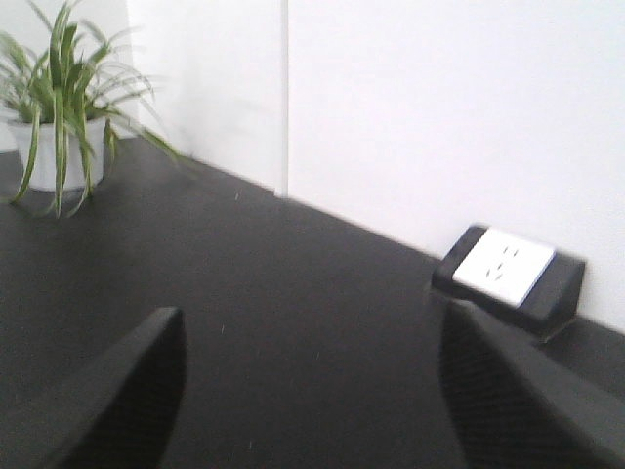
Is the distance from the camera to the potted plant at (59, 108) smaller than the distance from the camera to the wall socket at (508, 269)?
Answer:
No.
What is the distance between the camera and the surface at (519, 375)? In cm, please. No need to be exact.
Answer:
Its depth is about 9 centimetres.
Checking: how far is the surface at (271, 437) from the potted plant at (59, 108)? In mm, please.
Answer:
740 millimetres or so.
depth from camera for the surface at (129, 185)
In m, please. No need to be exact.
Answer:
Estimated at 1.01 metres.
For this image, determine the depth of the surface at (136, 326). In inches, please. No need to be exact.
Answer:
Approximately 21 inches.
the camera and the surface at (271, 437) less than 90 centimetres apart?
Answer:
Yes.
